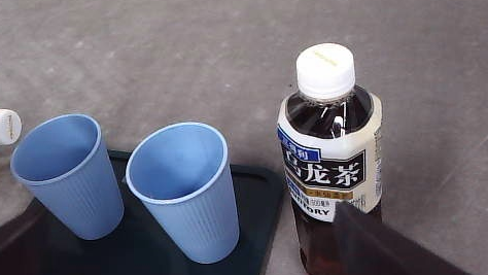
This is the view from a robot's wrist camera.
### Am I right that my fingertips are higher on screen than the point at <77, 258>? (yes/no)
Yes.

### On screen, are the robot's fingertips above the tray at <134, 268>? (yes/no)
Yes.

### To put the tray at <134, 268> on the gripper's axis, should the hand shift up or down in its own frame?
down

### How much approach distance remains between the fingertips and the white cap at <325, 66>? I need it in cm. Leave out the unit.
13.6

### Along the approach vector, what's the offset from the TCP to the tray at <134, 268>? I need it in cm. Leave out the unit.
23.4

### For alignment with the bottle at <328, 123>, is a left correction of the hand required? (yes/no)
No.

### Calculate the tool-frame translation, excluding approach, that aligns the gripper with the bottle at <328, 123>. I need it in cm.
right by 7.5 and down by 3.0

